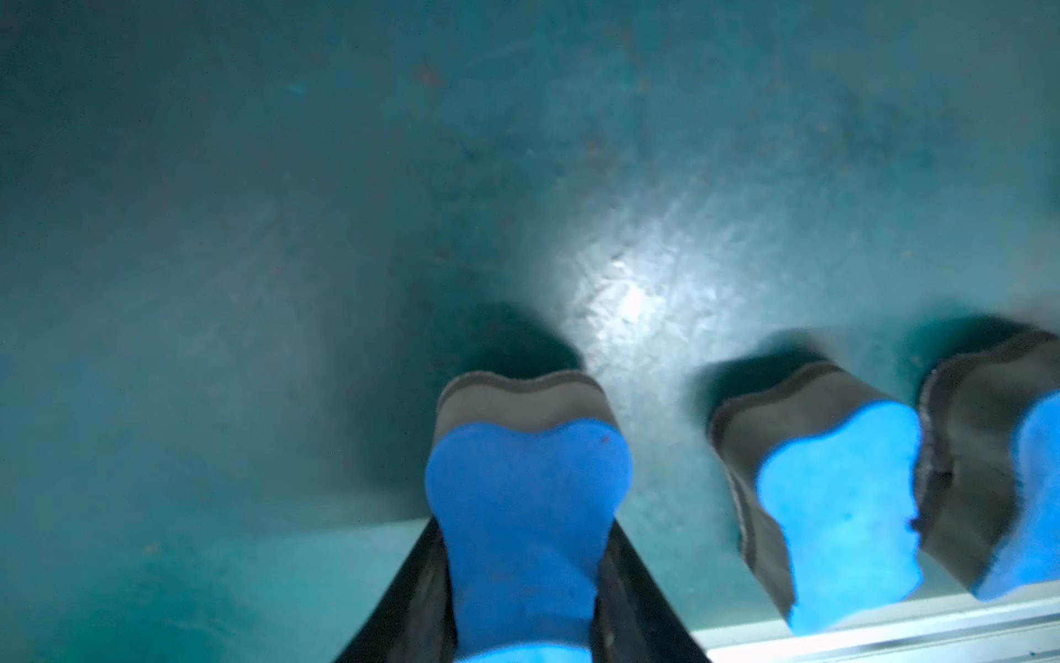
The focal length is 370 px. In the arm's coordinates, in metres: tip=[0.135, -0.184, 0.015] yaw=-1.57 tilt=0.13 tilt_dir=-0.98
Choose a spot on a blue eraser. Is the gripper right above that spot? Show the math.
Blue eraser: at (527, 504)
Going straight down, the gripper lands at: (524, 531)
Error right in the image ≈ -0.001 m
Error up in the image ≈ 0.025 m
Image right, in the arm's axes = (cos(yaw), sin(yaw)) = (cos(-1.57), sin(-1.57)) = (0.001, -1.000)
Image up, in the arm's axes = (-sin(yaw), cos(yaw)) = (1.000, 0.001)
Move = error right × image right + error up × image up = -0.001 × (0.001, -1.000) + 0.025 × (1.000, 0.001) = (0.025, 0.001) m
Target = tip + move = (0.135, -0.184) + (0.025, 0.001) = (0.160, -0.183) m
Distance to move = √(0.025² + 0.001²) = 0.025 m
Lined up (within 0.02 m)? 0.025 ≥ 0.02, so no
